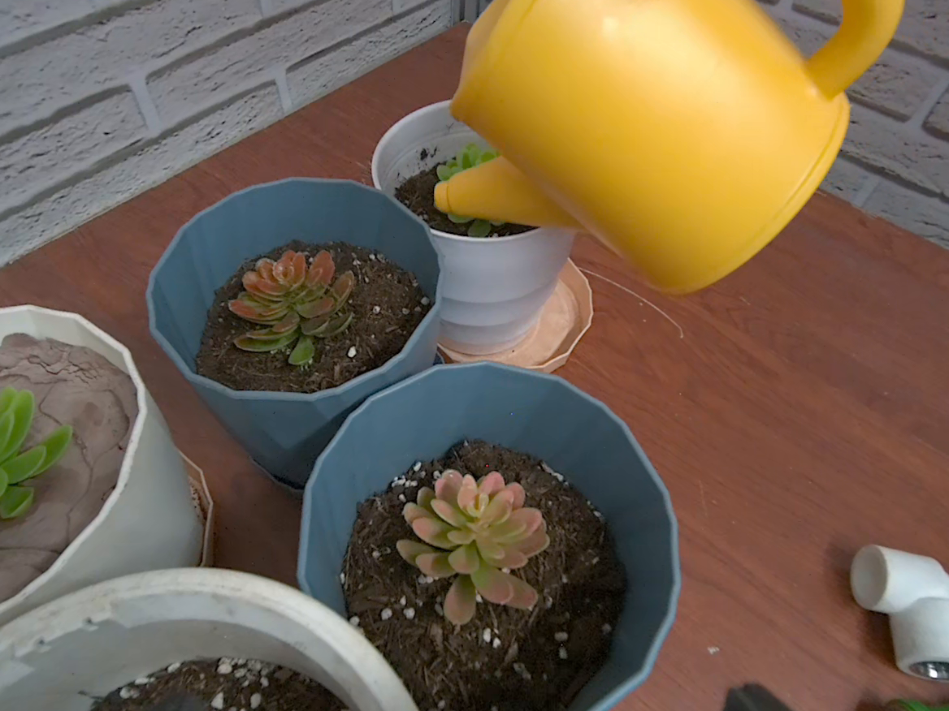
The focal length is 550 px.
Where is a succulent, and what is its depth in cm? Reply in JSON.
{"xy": [482, 536], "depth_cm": 22.4}
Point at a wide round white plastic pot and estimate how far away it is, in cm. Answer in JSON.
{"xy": [146, 532], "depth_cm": 22.0}
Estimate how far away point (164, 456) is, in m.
0.234
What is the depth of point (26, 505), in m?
0.205
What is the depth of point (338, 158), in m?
0.519
